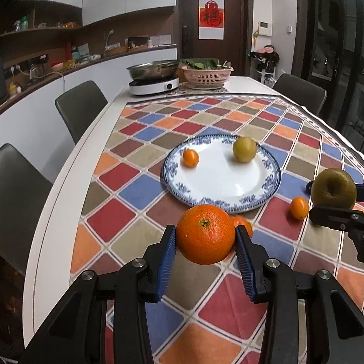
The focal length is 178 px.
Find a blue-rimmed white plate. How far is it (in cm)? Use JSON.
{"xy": [222, 179], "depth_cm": 31.2}
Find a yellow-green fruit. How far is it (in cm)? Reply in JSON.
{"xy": [244, 149], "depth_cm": 32.1}
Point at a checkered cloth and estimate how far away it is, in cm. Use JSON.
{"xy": [150, 191], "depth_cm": 29.5}
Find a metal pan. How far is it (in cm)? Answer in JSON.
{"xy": [153, 75], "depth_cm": 65.1}
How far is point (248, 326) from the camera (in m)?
0.147
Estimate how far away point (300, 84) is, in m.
0.718
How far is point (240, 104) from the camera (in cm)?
60.6
